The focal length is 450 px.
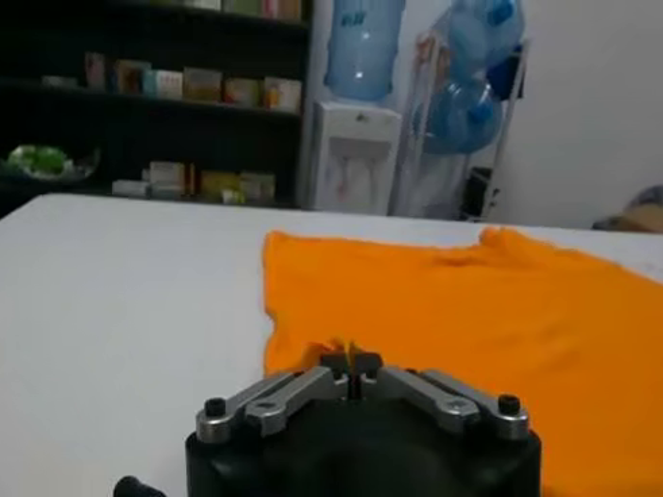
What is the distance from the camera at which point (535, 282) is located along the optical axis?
558 mm

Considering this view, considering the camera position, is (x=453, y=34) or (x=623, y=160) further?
(x=623, y=160)

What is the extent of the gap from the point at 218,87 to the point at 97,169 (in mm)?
637

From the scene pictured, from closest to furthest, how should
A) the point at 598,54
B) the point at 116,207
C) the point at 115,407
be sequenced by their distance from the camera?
1. the point at 115,407
2. the point at 116,207
3. the point at 598,54

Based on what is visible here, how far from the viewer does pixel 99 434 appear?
267 millimetres

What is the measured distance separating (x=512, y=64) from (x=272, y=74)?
936 mm

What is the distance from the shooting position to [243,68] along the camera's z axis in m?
1.839

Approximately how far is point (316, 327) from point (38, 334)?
0.229 meters

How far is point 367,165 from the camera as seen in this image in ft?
5.524

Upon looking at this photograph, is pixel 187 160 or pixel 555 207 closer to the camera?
pixel 187 160

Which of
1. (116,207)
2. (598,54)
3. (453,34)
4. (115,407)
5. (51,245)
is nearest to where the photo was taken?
(115,407)

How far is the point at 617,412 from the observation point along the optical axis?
34.3 cm

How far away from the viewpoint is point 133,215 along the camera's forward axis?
24.36 inches

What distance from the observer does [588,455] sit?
29.9 cm

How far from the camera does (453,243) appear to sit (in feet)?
2.155

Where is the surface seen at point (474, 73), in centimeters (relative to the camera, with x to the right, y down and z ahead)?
(53.9, -65.8, 169.5)

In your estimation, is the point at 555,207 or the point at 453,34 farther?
the point at 555,207

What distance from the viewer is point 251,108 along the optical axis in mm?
1641

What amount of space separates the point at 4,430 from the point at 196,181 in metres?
1.710

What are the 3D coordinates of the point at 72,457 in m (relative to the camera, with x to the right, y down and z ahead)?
(-0.150, 0.120, 0.250)

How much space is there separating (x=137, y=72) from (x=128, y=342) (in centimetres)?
167.3

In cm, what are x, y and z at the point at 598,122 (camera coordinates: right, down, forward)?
(125.7, -59.3, 211.3)

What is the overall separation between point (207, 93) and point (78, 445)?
167.8 cm
